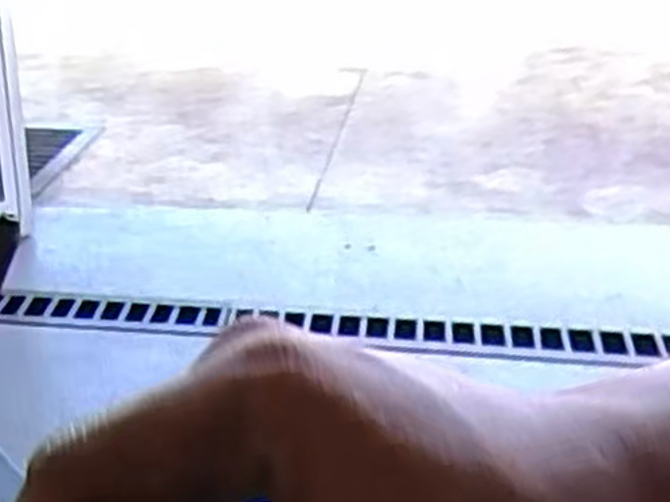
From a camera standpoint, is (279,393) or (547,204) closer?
(279,393)

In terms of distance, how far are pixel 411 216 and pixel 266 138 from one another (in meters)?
0.743

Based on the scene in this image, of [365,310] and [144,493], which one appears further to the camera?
[365,310]

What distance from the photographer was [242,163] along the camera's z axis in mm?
2688

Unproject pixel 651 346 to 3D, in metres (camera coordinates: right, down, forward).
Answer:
(0.520, 0.160, 1.790)

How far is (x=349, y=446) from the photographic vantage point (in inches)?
7.78

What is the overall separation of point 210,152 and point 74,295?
3.049 ft

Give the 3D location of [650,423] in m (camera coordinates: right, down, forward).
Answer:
(0.071, 0.039, 0.245)

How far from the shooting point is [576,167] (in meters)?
2.554

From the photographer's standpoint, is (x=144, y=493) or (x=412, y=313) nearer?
(x=144, y=493)

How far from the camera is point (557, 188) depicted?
2.430m

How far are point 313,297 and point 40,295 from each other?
0.540 m

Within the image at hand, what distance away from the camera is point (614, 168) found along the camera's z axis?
2.559m

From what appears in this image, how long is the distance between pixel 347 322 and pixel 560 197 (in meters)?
0.752

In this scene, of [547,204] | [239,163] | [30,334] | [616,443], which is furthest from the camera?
[239,163]

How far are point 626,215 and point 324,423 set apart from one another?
2.215 metres

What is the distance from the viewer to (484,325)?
1834mm

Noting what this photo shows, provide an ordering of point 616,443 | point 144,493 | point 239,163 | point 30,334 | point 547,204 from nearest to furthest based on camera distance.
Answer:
point 144,493 → point 616,443 → point 30,334 → point 547,204 → point 239,163

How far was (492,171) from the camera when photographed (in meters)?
2.578

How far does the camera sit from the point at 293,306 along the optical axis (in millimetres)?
1925

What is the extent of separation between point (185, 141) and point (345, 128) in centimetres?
45.7

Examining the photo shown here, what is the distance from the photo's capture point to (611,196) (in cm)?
239.8

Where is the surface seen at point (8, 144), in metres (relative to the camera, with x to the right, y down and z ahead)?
(-0.755, -0.250, 2.294)
